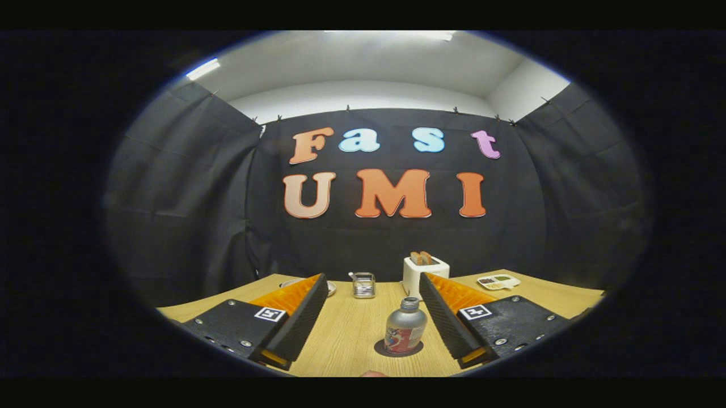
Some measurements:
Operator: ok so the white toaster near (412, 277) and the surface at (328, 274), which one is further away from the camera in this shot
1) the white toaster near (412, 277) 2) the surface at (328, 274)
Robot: 2) the surface at (328, 274)
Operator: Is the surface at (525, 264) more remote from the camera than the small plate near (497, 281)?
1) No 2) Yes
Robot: 2) Yes
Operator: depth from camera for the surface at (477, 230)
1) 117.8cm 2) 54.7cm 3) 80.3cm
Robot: 3) 80.3cm
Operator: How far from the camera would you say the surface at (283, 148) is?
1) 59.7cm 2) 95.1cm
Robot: 2) 95.1cm
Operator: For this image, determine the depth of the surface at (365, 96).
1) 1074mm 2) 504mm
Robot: 1) 1074mm
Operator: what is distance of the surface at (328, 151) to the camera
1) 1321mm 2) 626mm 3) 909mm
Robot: 3) 909mm
